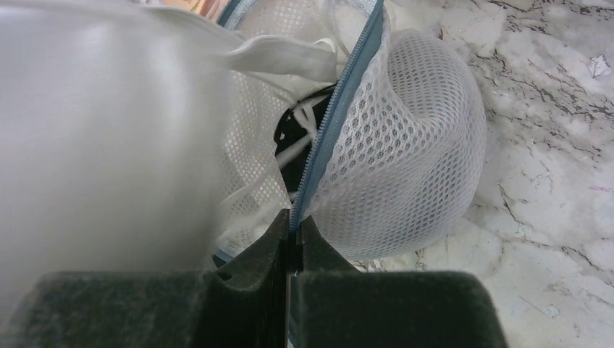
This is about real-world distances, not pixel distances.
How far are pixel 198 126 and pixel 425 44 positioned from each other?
0.543ft

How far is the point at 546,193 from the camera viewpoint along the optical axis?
185mm

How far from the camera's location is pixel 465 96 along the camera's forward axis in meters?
0.15

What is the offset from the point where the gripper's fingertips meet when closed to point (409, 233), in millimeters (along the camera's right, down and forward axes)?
(60, 12, 16)

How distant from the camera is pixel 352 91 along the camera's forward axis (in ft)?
0.38

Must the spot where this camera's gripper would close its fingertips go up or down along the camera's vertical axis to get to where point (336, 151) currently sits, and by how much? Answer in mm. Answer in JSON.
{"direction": "up", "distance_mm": 28}

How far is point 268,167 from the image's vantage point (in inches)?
8.96

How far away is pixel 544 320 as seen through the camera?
0.621ft

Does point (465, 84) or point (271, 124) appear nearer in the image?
point (465, 84)

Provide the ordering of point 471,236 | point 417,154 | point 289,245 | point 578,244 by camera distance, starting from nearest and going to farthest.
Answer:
point 289,245
point 417,154
point 578,244
point 471,236

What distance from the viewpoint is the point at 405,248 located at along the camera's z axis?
0.563 ft

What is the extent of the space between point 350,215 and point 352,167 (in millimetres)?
28

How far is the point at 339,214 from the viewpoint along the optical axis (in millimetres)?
140

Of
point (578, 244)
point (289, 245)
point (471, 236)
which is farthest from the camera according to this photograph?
point (471, 236)

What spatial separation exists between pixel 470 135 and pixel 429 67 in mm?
41

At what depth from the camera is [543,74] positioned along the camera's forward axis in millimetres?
182

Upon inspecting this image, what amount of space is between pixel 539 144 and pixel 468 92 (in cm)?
7.0

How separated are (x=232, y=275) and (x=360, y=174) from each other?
71 millimetres

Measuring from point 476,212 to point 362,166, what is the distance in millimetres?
129

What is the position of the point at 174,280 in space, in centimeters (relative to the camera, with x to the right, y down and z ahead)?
(-1.5, 1.1, 3.4)

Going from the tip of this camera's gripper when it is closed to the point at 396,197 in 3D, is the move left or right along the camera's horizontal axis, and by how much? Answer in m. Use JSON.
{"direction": "right", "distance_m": 0.047}

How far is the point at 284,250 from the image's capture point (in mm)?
99

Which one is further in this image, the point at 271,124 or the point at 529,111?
the point at 271,124

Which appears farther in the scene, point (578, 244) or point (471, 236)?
point (471, 236)

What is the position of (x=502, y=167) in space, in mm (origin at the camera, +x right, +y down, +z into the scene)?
(123, -5, 199)

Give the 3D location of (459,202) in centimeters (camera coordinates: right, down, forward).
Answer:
(8.0, 1.4, 16.6)

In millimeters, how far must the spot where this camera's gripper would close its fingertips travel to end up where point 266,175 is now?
84
